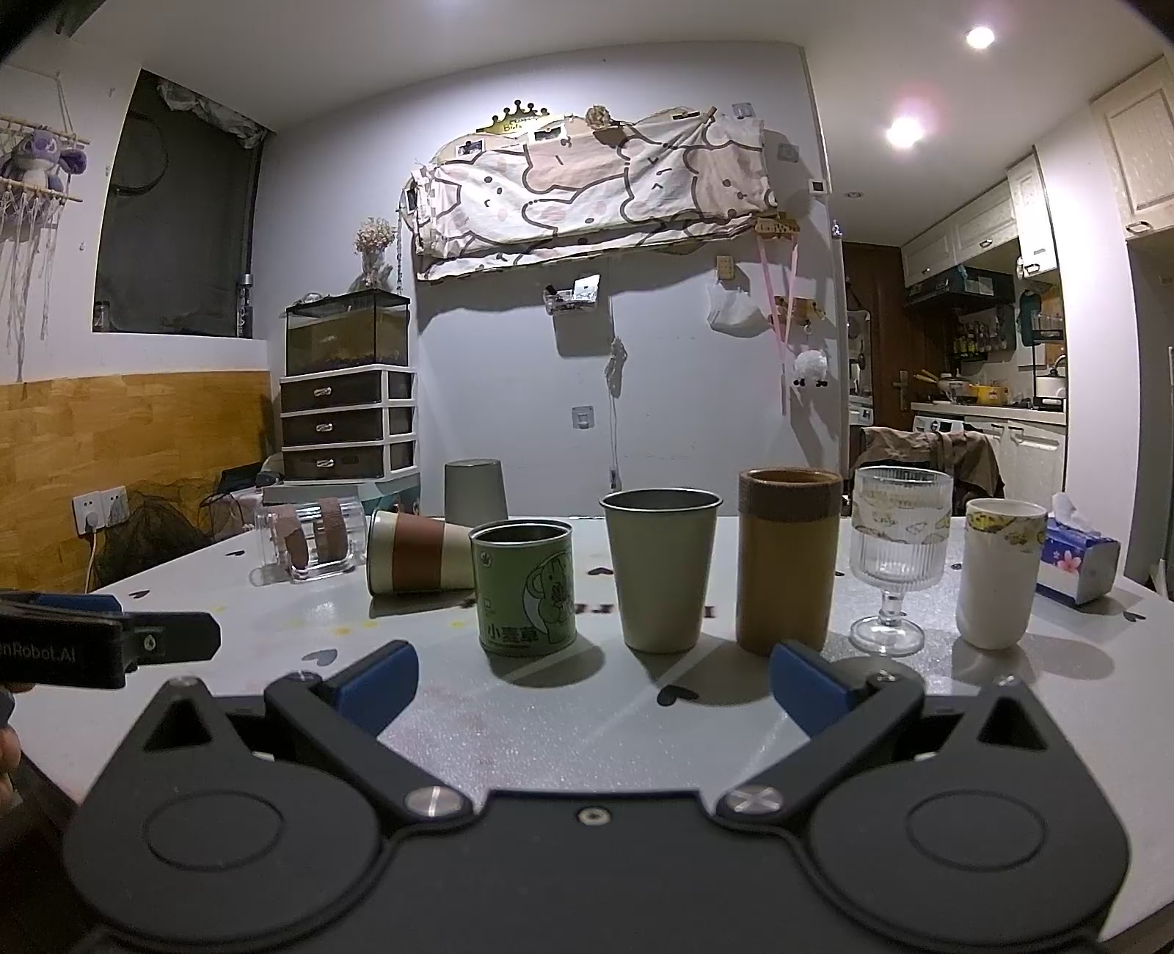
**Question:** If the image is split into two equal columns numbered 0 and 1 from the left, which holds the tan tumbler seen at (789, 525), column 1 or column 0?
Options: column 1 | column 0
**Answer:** column 1

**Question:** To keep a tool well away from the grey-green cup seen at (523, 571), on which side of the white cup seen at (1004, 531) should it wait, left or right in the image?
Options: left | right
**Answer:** right

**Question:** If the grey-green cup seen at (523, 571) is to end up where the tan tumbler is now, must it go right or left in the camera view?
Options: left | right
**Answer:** right

